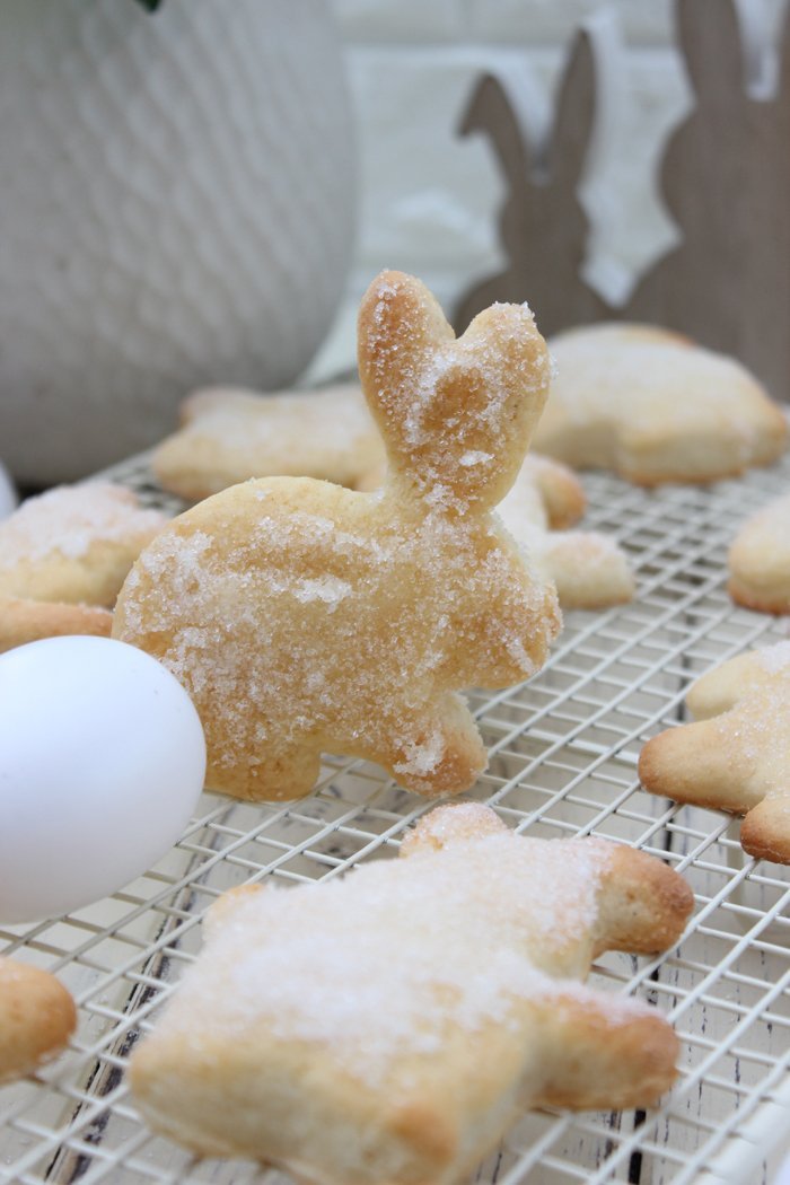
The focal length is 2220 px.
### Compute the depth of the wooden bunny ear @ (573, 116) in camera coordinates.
67.0 cm.

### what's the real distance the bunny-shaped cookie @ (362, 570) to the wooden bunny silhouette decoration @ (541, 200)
I get 30.3 cm.

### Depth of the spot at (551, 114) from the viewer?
About 68.2 cm.

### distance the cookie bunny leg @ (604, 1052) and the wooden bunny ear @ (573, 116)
Roughly 39.1 cm in a straight line.

